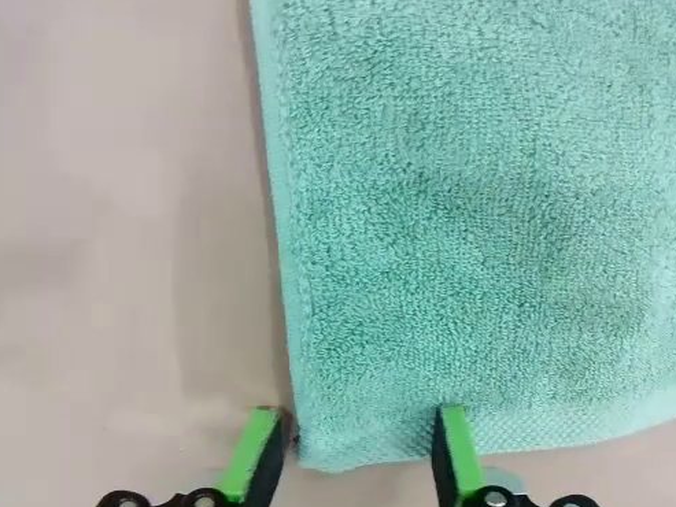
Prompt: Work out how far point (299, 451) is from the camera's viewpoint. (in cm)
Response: Around 14.6 cm.

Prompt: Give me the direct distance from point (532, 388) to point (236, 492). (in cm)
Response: Straight line: 9.7 cm.

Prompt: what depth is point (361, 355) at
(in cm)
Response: 13.8 cm, roughly.

